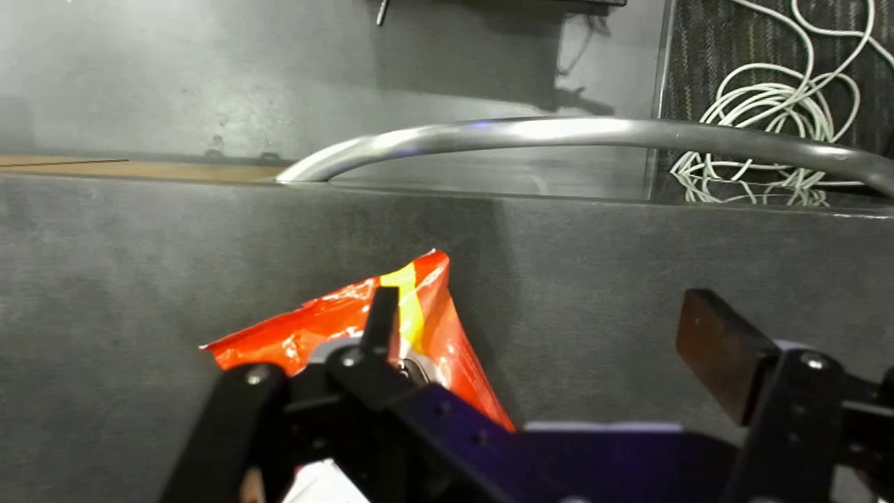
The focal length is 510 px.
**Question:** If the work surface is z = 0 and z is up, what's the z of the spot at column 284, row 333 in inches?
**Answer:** about 0.8 inches

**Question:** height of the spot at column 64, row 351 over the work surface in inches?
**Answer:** about 0.0 inches

